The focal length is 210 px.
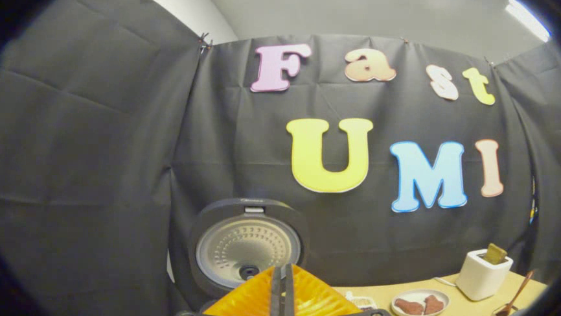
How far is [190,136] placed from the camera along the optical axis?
0.93 metres

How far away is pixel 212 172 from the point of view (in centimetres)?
87.2

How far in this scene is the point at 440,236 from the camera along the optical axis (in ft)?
1.95

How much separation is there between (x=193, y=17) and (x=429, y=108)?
2.26m

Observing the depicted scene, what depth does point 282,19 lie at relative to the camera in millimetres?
2157

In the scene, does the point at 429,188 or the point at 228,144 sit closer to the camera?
the point at 429,188

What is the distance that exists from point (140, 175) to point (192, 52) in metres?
0.89

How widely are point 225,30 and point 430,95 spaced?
2.59 m

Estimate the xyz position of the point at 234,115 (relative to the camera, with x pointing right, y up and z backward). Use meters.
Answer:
(-0.218, 0.232, -0.952)

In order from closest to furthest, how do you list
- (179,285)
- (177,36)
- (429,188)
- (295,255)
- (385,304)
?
(295,255) < (385,304) < (429,188) < (179,285) < (177,36)

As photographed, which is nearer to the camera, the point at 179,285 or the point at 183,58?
the point at 179,285

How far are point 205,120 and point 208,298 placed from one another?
102.8cm

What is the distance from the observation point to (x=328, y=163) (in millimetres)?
788

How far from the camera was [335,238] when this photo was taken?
0.71 metres

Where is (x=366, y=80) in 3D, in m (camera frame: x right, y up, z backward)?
(0.400, 0.413, -0.850)

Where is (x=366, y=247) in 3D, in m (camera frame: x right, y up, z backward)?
(0.334, -0.392, -0.682)

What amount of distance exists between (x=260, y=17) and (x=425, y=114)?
256.3 cm

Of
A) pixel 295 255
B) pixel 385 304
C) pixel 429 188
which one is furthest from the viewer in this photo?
pixel 429 188

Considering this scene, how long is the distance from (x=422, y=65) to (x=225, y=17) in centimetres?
266.1

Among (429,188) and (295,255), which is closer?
(295,255)

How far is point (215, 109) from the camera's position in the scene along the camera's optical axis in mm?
970

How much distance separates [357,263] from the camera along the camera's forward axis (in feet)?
2.22

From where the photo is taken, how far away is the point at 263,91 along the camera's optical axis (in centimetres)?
96.3
